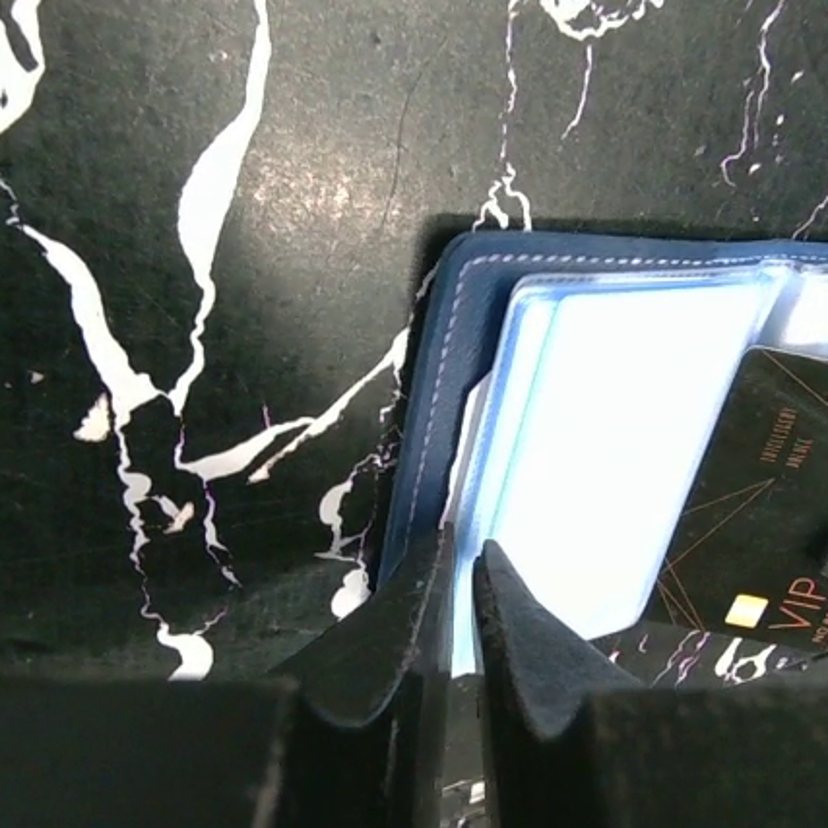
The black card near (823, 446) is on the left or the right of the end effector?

right

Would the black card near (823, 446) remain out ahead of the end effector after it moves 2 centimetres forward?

yes

